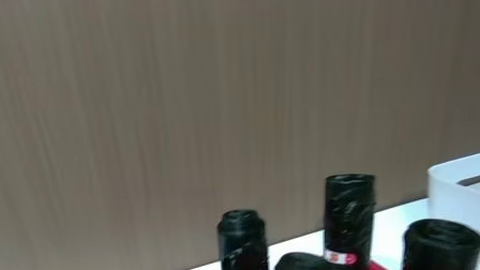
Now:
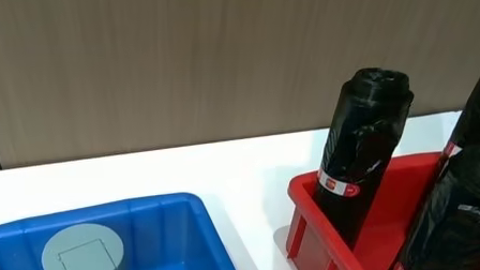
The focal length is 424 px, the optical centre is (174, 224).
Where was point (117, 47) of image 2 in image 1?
[69, 219]
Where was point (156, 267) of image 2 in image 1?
out of view
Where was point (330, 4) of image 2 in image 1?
[226, 162]
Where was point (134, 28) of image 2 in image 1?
[80, 203]
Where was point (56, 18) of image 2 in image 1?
[20, 207]
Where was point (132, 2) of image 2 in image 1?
[75, 187]
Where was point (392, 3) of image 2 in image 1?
[274, 153]
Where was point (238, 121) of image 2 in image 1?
[179, 257]
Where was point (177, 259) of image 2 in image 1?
out of view
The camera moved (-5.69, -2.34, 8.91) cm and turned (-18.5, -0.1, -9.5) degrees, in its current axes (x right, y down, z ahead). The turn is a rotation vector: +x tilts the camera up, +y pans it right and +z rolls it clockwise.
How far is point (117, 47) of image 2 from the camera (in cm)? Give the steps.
Same point in image 1: (69, 219)
Lens distortion: small
Without the rotation = (69, 219) rotated by (18.5, 0.1, 9.5) degrees = (77, 58)
Shift in x = 77 - 117 = -40 px
Pixels from centre = 77 - 174 = -97 px
Depth = (focal length * move right - pixels from centre * move ahead) / shift = (424 * (-5.69) - (-97) * 8.91) / (-40) = (-2412.56 - (-864.27)) / (-40) = -1548.29 / (-40) = 38.7 cm
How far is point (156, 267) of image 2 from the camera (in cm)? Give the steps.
Same point in image 1: out of view, so can't triangulate
Depth by eye ≈ 34.4 cm
